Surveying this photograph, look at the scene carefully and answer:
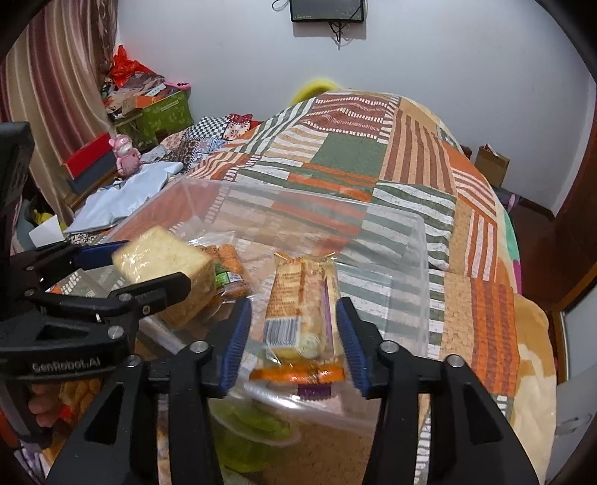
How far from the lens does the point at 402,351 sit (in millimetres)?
71

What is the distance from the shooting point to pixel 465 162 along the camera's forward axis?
1.191 ft

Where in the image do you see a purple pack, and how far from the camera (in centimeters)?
(313, 391), 13.0 centimeters

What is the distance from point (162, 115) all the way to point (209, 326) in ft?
5.244

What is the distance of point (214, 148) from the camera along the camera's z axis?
840mm

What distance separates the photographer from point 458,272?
0.751ft

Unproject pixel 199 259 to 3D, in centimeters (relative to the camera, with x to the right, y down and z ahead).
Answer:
(-6.6, 0.9, 15.6)

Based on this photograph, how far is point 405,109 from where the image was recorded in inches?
17.22

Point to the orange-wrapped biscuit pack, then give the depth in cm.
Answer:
(298,309), 13.8 cm

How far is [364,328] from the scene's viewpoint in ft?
0.295

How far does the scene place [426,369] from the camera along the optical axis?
0.216 feet

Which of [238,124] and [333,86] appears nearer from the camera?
[238,124]

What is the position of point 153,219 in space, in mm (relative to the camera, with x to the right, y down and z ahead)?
(-149, -30, 217)

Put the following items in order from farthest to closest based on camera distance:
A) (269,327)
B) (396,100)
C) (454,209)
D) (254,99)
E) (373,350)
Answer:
(254,99) > (396,100) > (454,209) > (269,327) > (373,350)

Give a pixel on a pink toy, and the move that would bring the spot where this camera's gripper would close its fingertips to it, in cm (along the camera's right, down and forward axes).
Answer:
(124, 155), offset (-73.6, -44.3, 62.9)

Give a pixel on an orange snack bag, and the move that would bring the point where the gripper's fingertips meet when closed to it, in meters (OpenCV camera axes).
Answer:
(227,261), offset (-0.063, -0.023, 0.087)

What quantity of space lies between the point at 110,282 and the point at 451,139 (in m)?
0.743

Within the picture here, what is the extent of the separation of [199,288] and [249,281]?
2.75 inches

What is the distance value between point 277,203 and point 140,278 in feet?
0.457

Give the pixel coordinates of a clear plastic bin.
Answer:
(421, 261)

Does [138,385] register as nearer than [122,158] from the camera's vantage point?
Yes

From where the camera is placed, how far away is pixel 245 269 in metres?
0.232

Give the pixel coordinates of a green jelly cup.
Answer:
(253, 425)
